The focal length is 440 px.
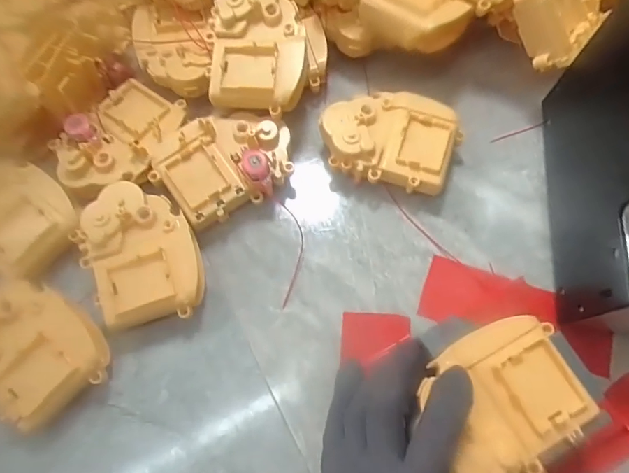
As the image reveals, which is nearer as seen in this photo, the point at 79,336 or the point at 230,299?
the point at 79,336

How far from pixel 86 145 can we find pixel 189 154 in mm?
74

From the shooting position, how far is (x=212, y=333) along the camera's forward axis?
31.1 centimetres

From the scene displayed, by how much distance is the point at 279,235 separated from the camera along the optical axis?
13.14 inches

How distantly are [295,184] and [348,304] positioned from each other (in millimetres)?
105

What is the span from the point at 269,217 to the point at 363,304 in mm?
95

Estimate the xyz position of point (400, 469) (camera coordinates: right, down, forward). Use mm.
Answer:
(44, 118, 225)

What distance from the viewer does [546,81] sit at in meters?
0.365

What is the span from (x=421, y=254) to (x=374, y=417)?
0.129m

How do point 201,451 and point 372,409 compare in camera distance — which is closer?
point 372,409

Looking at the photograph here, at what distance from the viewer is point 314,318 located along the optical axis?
0.314 metres

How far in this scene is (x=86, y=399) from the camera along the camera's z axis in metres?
0.292

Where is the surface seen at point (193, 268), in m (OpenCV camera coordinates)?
(-0.082, 0.021, 0.298)

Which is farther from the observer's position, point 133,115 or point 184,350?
point 133,115

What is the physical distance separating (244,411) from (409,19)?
11.58 inches

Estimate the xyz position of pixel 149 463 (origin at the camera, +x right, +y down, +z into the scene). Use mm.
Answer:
(-106, 146, 284)

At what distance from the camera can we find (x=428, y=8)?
1.046ft

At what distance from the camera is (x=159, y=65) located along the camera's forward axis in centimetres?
35.2

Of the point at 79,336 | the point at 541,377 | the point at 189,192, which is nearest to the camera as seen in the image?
the point at 541,377

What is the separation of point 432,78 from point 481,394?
263mm

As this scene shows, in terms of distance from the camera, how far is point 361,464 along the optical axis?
0.237 m

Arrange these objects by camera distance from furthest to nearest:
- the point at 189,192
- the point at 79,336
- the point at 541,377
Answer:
1. the point at 189,192
2. the point at 79,336
3. the point at 541,377

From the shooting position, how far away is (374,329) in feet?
1.010
